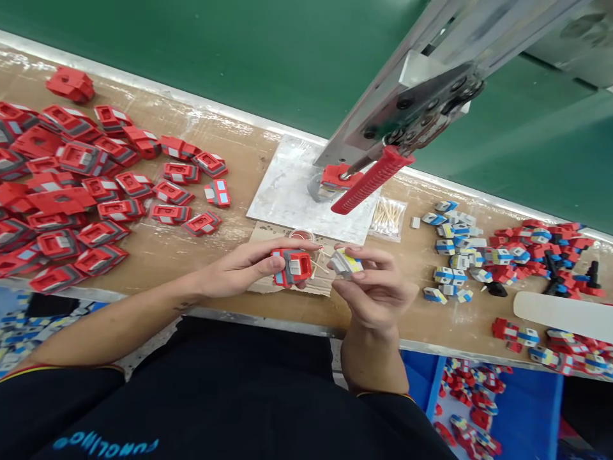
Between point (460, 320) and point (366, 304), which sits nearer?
point (366, 304)

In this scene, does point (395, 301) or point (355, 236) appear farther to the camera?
point (355, 236)

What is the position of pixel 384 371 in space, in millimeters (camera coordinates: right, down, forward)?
(103, 251, 274)

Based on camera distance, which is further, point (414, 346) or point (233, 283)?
point (414, 346)

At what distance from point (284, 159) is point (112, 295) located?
0.361 metres

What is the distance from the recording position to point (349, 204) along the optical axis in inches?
7.56

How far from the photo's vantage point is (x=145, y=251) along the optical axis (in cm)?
26.3

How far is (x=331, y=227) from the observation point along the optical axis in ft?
1.070

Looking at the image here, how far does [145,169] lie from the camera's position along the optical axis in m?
0.276

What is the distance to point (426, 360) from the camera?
1.786 ft

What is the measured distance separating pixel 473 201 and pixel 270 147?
434 mm

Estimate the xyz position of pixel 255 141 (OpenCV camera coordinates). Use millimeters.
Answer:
(-85, -195, 327)

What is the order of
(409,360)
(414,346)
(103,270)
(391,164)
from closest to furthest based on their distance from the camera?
(391,164) < (103,270) < (414,346) < (409,360)

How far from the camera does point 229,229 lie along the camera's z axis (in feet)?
0.979

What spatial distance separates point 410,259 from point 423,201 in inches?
5.94

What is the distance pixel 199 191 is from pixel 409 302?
32.8 cm

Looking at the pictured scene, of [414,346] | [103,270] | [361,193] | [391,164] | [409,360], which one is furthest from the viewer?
[409,360]

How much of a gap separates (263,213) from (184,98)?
277 mm

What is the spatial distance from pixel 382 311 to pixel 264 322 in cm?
19.1

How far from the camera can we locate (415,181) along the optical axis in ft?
1.353

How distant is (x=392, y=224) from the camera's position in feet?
1.193

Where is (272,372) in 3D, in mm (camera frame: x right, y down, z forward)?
(-61, 338, 351)

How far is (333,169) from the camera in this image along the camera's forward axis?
250mm
